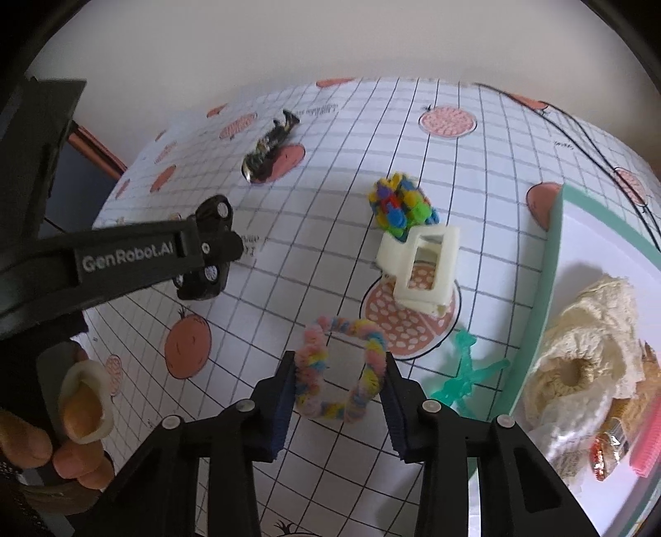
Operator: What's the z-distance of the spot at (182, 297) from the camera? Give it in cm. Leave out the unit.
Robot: 14.4
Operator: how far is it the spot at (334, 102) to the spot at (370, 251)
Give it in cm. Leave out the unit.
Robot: 25.0
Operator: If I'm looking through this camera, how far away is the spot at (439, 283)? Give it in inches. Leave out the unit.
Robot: 5.2
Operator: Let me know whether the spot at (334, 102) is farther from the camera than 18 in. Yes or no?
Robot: no
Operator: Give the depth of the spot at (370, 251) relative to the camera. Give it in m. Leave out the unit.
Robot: 0.185
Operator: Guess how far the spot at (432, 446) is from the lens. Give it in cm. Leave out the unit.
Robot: 6.2
